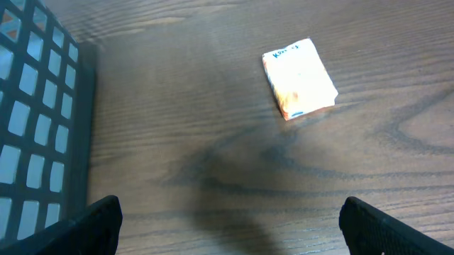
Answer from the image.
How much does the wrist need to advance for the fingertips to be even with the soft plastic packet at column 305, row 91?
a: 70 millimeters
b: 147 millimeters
b
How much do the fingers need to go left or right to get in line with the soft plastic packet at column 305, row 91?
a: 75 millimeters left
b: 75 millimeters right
b
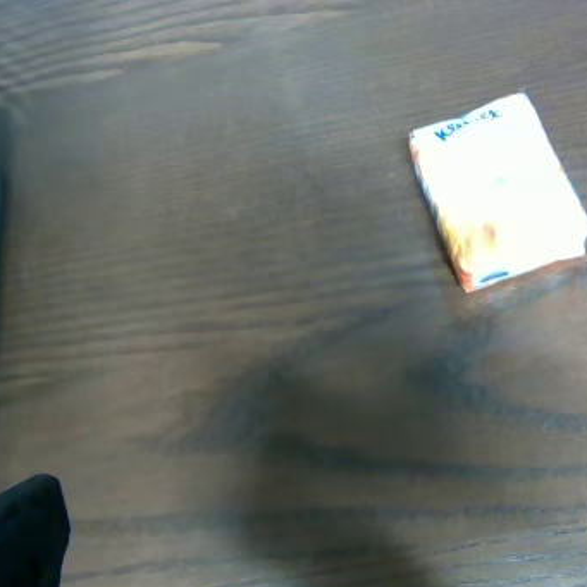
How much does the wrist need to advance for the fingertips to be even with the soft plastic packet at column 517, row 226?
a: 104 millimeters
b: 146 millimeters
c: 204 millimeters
b
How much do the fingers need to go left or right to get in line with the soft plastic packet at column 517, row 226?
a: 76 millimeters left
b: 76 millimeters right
b
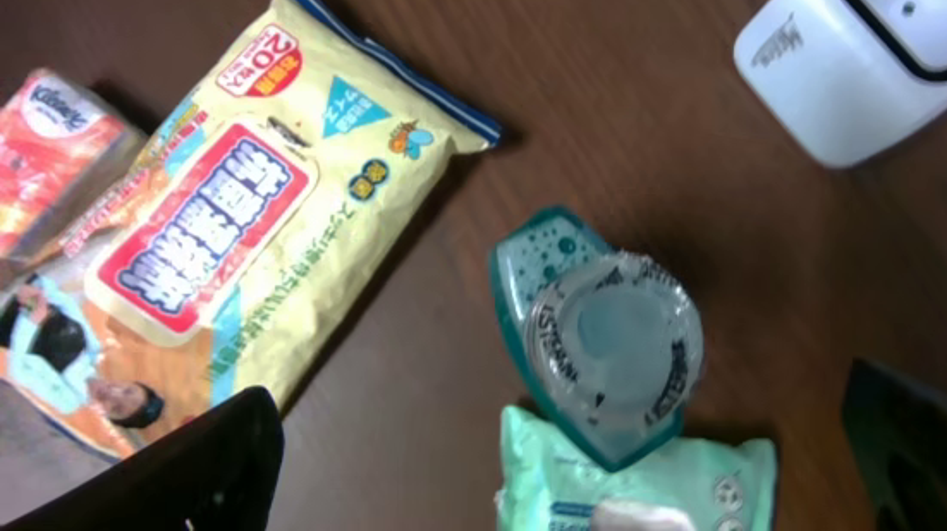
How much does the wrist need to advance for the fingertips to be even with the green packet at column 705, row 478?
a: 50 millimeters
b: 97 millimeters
b
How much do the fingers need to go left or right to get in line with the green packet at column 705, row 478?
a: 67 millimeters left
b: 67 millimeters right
b
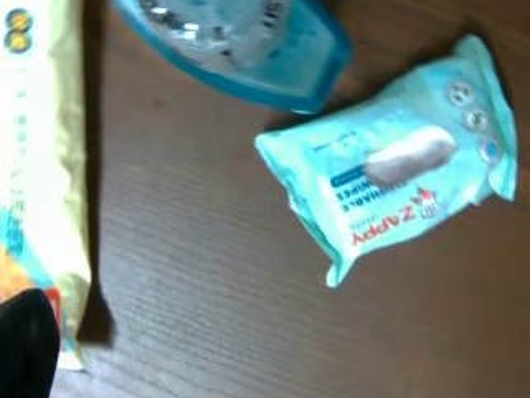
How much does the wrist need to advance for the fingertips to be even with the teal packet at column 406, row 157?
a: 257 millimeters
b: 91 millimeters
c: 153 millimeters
c
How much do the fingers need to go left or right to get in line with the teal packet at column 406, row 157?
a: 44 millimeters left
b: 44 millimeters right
b
